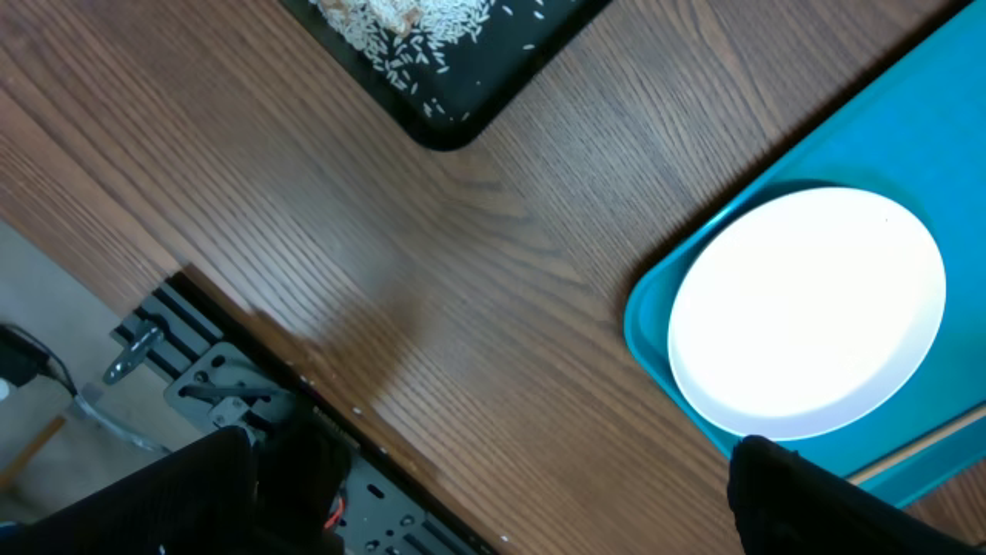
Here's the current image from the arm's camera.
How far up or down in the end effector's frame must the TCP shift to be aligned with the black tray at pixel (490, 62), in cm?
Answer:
Up: 5.7 cm
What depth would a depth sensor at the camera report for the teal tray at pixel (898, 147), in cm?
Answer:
~32.1 cm
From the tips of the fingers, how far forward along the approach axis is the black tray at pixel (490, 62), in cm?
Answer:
~25.2 cm
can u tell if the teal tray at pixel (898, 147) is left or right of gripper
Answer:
Right
